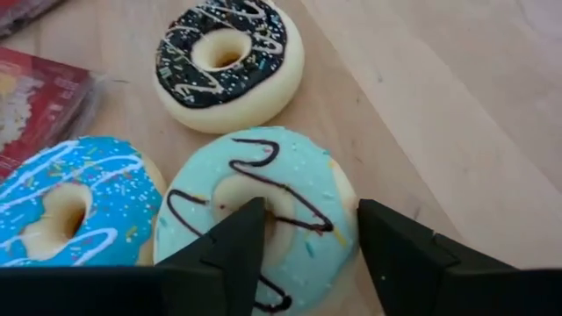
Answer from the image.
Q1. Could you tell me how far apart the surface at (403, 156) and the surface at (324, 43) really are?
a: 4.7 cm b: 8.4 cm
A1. b

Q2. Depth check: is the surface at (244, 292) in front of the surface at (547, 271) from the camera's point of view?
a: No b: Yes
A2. a

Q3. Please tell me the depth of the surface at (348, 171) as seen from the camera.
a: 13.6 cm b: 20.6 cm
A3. a

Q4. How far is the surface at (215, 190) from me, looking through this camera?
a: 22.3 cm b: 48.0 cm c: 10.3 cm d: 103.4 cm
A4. c

